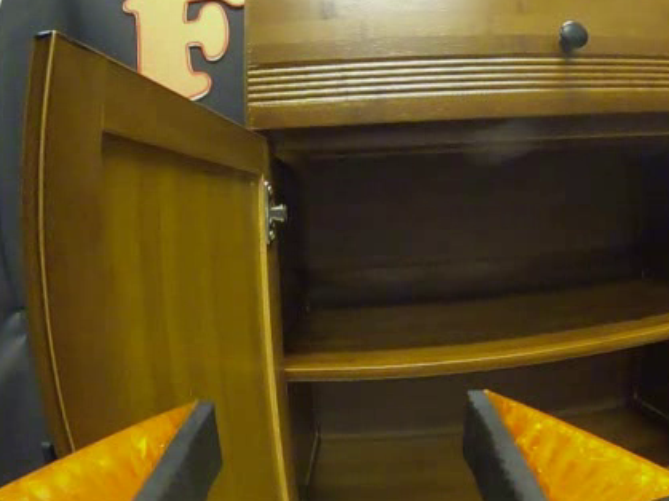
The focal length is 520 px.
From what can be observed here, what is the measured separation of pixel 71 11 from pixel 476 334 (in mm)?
1103

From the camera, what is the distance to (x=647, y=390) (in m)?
0.748

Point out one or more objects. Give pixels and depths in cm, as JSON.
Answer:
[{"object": "shoe cabinet", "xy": [511, 55], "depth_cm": 38.8}]

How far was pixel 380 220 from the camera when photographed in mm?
748

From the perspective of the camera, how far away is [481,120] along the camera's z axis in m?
0.397

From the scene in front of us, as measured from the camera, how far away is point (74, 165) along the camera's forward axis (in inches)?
6.82

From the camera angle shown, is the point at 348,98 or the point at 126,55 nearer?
the point at 348,98

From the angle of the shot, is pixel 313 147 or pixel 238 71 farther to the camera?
pixel 238 71

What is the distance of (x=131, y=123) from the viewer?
216mm

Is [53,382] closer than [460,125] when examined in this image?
Yes

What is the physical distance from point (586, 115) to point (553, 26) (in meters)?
0.097

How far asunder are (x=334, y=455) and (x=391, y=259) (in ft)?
1.269

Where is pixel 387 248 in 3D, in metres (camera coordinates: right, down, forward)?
(0.078, -0.003, 0.754)

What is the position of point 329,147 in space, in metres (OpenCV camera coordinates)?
(-0.004, -0.098, 0.423)

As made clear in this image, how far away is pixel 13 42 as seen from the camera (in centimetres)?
86.5

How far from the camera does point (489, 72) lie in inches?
15.35

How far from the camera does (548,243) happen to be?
0.747m

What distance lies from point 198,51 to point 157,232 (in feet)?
2.683
